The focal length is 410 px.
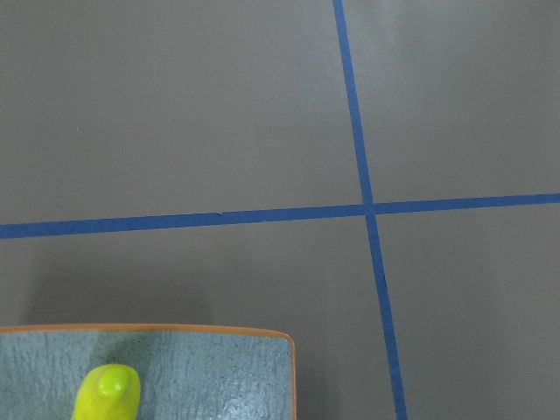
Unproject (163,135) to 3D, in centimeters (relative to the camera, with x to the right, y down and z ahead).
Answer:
(-9.4, -6.2, 32.6)

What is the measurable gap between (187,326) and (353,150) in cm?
21.7

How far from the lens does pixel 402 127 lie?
0.392 metres

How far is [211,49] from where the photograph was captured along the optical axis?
0.352 meters

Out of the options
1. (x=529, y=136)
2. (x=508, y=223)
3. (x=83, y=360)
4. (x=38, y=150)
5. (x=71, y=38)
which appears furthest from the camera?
(x=529, y=136)

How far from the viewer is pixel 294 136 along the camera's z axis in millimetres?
358

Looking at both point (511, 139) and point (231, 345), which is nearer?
point (231, 345)

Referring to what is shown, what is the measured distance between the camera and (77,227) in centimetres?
29.6

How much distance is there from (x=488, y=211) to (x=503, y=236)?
2.9 centimetres

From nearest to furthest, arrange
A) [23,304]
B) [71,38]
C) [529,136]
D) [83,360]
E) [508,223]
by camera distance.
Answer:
1. [83,360]
2. [23,304]
3. [71,38]
4. [508,223]
5. [529,136]

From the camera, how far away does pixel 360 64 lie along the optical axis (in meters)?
0.392

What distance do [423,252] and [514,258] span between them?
10.2cm

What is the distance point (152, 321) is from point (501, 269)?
0.322 meters

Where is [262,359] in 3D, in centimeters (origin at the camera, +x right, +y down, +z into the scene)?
(-1.1, 9.2, 25.3)

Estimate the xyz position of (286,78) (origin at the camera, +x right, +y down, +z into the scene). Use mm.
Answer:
(6, -121, 367)

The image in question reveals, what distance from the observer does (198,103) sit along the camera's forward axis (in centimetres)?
34.0

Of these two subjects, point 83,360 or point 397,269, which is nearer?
point 83,360

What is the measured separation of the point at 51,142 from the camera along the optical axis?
0.992 ft

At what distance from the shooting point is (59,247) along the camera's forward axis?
29.1 cm

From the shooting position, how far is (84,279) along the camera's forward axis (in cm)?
29.1

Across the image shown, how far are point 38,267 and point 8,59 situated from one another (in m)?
0.159

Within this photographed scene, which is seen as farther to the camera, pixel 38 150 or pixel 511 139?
pixel 511 139

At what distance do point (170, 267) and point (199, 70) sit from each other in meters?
0.168
